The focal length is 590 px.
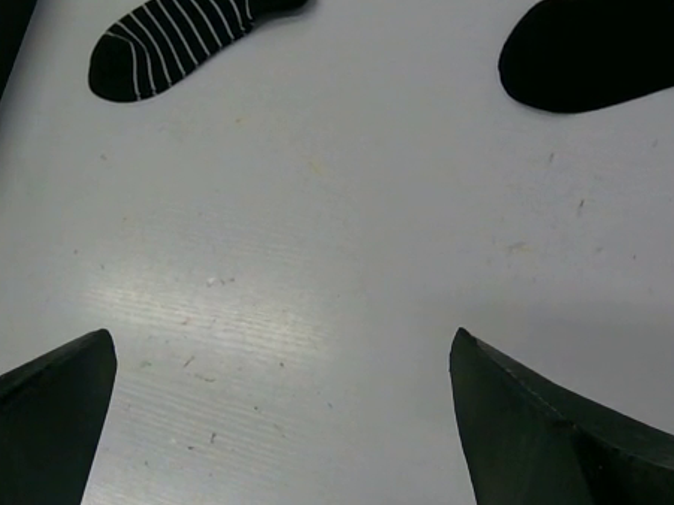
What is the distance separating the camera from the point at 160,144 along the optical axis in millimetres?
433

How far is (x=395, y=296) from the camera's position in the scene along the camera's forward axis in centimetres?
37.3

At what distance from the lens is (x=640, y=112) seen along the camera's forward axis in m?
0.386

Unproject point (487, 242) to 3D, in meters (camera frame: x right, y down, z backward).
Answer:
(0.094, -0.006, -0.375)

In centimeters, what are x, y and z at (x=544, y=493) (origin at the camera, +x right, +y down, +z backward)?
(3.2, 3.8, -9.2)

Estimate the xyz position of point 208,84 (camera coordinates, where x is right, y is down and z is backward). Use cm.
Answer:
(-9.7, -12.7, -44.2)

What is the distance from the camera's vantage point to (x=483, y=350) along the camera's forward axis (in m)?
0.130

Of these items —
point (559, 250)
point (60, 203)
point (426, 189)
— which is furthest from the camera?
point (60, 203)

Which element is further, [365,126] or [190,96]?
[190,96]

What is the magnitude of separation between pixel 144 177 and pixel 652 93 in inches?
13.69

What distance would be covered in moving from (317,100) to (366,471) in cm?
25.2

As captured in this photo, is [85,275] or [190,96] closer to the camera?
[85,275]

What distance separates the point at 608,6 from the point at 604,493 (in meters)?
0.410

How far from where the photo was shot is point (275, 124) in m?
0.423

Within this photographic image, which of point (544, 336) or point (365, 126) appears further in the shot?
point (365, 126)

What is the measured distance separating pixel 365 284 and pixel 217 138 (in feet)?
0.511

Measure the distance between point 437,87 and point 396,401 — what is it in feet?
0.701

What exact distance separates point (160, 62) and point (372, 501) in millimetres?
350

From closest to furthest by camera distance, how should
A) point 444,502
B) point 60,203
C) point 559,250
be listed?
point 444,502
point 559,250
point 60,203

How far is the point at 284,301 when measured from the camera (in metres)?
0.383

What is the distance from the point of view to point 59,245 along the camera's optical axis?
421 millimetres

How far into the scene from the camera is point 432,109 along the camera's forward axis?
1.338 feet

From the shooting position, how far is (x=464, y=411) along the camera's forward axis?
0.455ft
